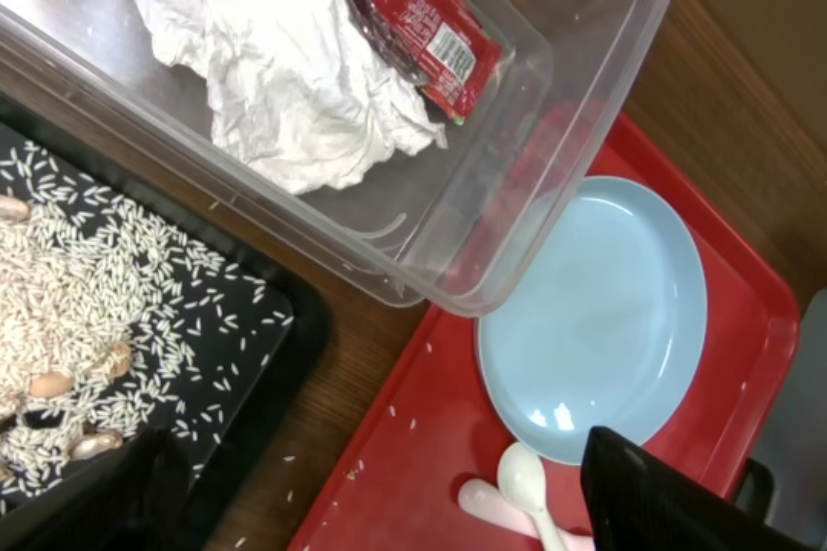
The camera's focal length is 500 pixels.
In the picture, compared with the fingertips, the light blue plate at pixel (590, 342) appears higher.
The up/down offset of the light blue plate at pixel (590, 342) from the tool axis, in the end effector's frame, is 11.6 cm down.
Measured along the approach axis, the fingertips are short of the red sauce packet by 22.7 cm.
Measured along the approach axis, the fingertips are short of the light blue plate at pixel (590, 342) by 21.3 cm.
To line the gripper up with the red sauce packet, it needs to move 3.8 cm to the right.
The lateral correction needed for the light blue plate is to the right.
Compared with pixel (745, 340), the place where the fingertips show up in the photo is lower.
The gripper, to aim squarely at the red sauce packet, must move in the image up.
